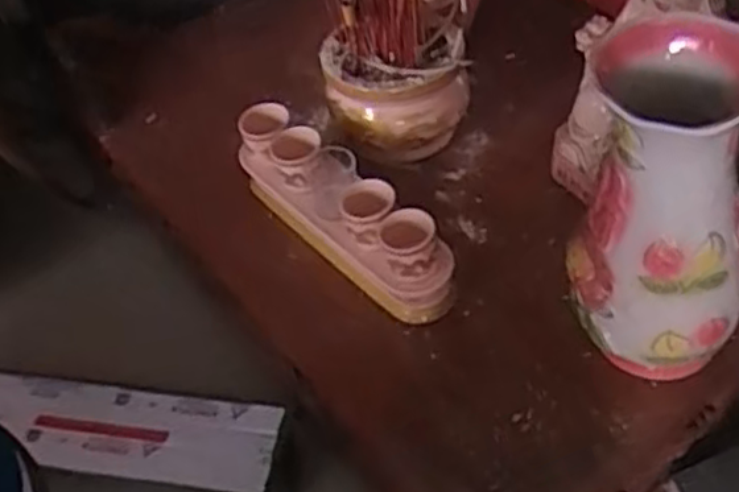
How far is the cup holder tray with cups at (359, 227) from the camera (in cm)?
70.4
